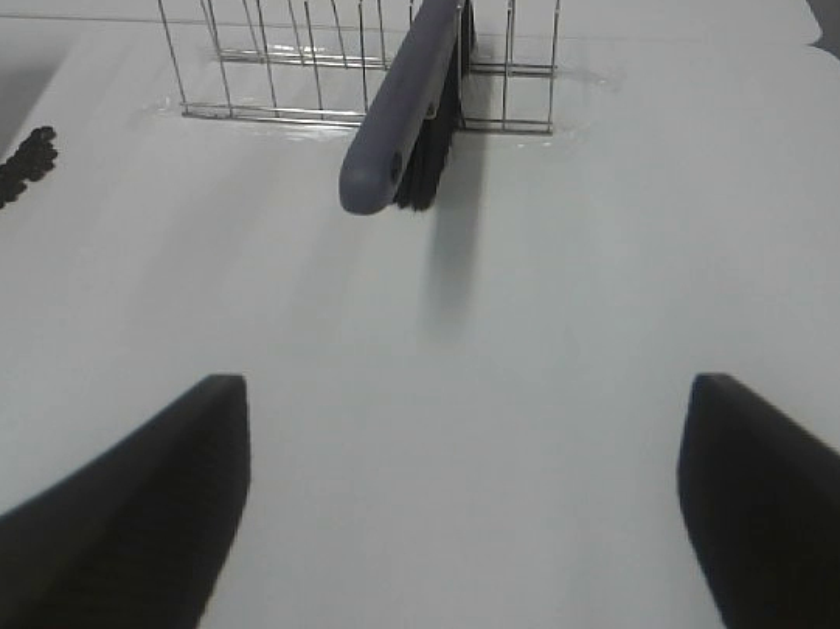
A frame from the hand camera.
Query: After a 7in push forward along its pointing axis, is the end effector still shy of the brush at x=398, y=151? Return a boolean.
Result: True
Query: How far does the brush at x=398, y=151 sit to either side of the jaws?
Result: 1.1in left.
